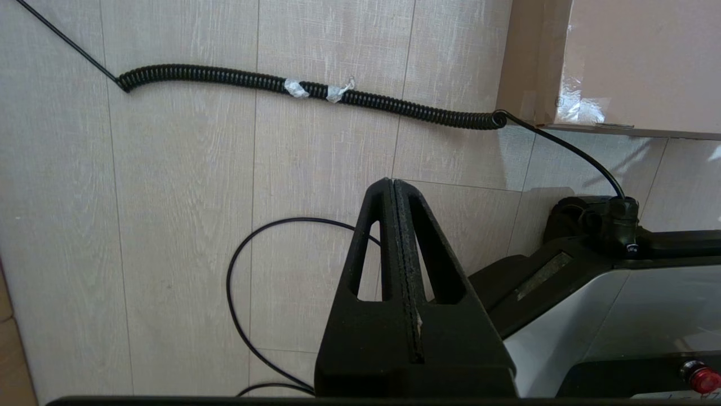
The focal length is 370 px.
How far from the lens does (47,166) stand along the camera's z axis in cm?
54.6

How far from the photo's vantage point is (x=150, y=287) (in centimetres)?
61.6

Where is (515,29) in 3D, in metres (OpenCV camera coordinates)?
(0.207, -0.236, 0.479)

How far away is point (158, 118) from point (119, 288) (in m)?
0.302

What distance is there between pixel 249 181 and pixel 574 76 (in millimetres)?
441

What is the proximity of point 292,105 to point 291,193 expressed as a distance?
0.428 feet

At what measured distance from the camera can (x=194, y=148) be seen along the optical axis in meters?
0.542

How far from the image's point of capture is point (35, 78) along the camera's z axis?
0.506 metres

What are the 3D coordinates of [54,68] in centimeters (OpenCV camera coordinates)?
(-41.8, -19.2, 50.3)

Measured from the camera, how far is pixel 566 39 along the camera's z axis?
14.25 inches

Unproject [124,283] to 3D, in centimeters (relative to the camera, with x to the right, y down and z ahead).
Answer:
(-39.2, 12.7, 61.3)

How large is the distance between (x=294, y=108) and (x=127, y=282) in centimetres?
40.8

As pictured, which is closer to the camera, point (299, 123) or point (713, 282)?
point (713, 282)

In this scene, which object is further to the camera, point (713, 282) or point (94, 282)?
point (94, 282)

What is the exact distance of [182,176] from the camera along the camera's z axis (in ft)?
1.823

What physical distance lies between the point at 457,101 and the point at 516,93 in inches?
3.45

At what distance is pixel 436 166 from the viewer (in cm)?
55.8

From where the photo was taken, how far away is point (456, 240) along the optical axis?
1.943ft

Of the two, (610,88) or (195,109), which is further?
(195,109)

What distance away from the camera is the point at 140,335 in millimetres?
645

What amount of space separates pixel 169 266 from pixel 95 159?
0.640 ft
